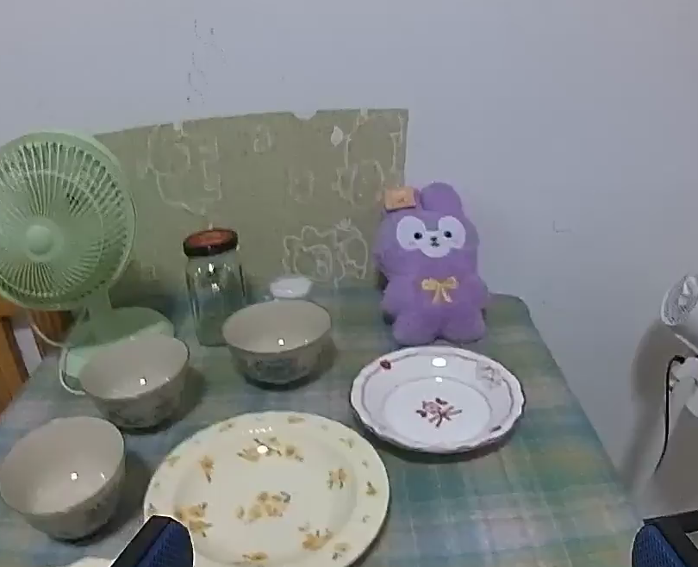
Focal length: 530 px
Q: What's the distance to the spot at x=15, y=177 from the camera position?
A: 48.6 cm
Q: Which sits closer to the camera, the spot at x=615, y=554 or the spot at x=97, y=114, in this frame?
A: the spot at x=615, y=554
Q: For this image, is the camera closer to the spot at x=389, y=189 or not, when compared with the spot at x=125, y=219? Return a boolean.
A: false
